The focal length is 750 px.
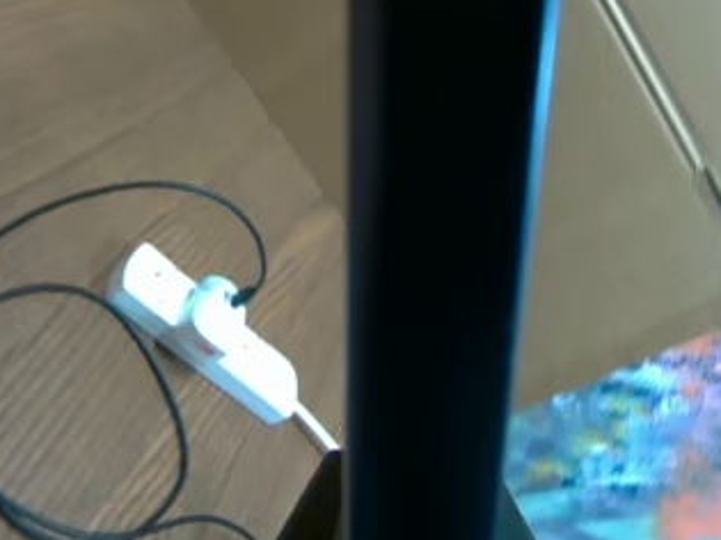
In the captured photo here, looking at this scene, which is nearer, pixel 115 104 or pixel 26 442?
pixel 26 442

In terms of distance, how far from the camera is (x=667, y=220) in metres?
0.95

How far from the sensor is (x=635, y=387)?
108.8cm

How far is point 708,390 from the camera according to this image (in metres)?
1.07

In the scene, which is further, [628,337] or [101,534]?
[628,337]

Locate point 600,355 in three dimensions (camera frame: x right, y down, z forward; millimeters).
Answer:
(341, 121, 1054)

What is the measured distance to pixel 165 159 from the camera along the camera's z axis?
2.454ft

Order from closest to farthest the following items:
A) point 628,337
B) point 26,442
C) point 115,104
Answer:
point 26,442 → point 115,104 → point 628,337

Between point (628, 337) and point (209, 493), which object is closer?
point (209, 493)

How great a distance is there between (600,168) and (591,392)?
35.7cm

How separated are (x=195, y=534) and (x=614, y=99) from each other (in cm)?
67.6

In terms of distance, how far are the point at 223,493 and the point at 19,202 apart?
27.6cm

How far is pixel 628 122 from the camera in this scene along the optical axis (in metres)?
0.90

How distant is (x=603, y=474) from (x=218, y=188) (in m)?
0.76

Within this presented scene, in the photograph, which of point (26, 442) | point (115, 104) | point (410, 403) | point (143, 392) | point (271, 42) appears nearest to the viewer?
point (410, 403)

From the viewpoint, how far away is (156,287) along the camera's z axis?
611 mm

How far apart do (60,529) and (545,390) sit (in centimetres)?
77.6

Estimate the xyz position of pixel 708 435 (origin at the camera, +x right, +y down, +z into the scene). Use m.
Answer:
(0.517, 0.245, 1.102)

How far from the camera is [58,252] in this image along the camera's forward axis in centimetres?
57.6

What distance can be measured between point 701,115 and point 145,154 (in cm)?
64.7

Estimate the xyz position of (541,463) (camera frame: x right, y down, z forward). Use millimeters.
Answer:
(285, 303, 1182)

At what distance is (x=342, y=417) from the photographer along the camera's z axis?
0.80m

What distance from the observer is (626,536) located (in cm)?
121.2
